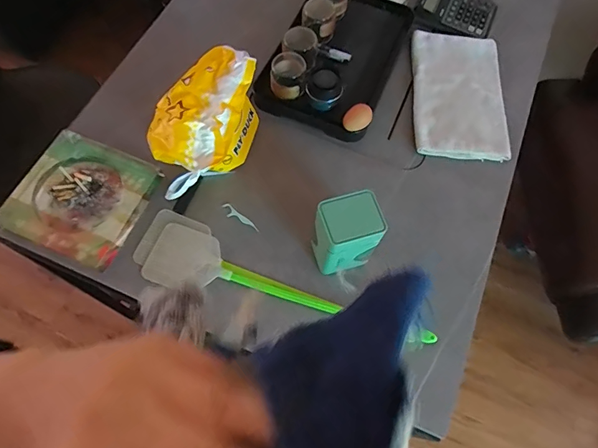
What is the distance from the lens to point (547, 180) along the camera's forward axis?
1.406m

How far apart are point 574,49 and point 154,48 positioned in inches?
46.52

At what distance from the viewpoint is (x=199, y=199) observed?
75.6 cm

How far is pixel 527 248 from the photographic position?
1.585 m

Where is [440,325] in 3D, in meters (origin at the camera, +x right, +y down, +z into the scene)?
(0.229, 0.165, 0.688)

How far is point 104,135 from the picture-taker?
0.843 metres

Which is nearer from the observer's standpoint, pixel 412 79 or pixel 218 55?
pixel 218 55

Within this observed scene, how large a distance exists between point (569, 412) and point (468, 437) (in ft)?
1.261

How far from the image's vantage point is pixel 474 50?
0.942 meters

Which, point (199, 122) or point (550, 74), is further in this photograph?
point (550, 74)

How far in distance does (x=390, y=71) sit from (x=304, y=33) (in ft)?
0.649

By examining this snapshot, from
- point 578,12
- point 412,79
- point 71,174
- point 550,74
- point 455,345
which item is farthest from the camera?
point 550,74

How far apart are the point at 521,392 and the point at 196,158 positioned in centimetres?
140.8

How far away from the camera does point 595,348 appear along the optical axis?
1.508 meters

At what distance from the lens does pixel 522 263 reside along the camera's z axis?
1.590 m

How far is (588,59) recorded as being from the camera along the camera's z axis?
126.9 centimetres

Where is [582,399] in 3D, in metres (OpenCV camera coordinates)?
(0.992, 0.613, 1.487)

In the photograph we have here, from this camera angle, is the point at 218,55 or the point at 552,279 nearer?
the point at 218,55

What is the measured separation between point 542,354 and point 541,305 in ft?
0.570

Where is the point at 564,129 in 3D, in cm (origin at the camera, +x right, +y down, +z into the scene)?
(83.9, -30.0, 134.4)

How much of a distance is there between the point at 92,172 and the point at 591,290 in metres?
1.249

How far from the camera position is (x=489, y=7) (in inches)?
39.02

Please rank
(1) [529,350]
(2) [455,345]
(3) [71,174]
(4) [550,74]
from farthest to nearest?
(1) [529,350] > (4) [550,74] > (3) [71,174] > (2) [455,345]
